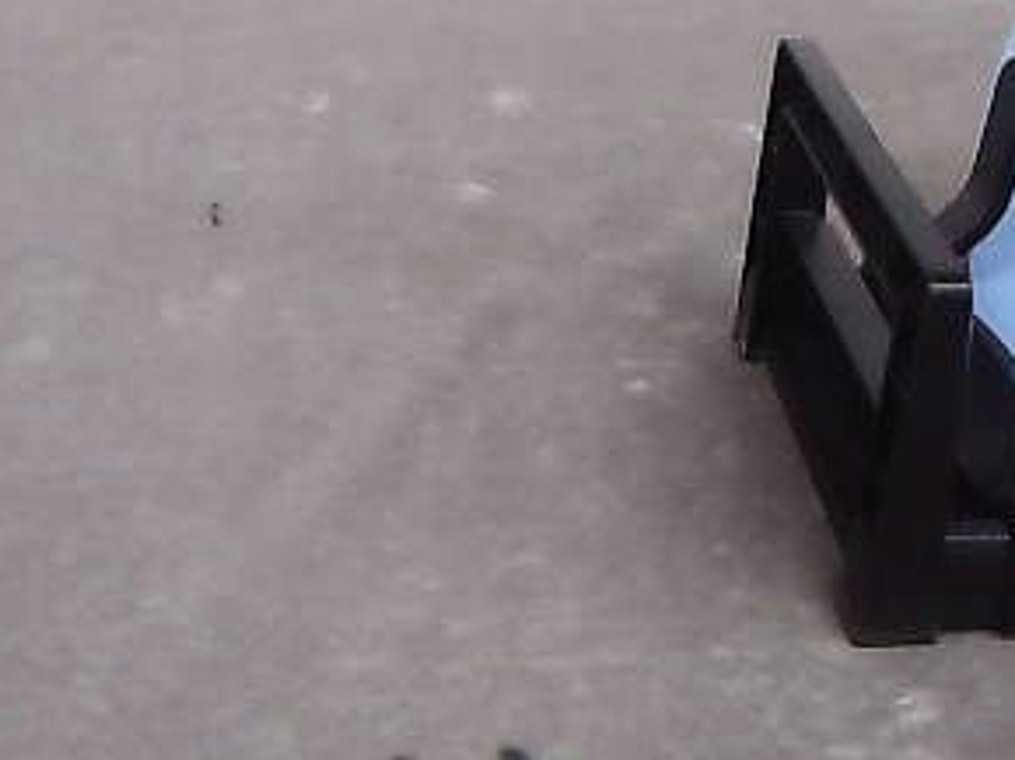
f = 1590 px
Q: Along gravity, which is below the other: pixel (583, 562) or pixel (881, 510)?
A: It's pixel (583, 562).
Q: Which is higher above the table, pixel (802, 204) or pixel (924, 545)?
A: Pixel (802, 204) is higher.
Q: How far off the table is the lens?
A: It's 20.6 cm up.
